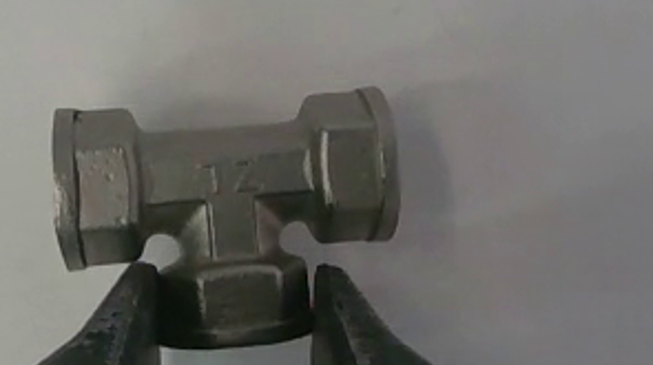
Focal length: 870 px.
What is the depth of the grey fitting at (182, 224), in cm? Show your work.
Physical size ≈ 5.2 cm
Opposite edges: (58, 233), (396, 211)
Size in the image = √((396 - 58)² + (233 - 211)²) = 339 px
Distance = focal length × physical size / size in the image = 870 × 5.2 / 339 = 13.3 cm
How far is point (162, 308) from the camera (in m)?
0.133
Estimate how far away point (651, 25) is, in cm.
17.3
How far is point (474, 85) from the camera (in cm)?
16.8
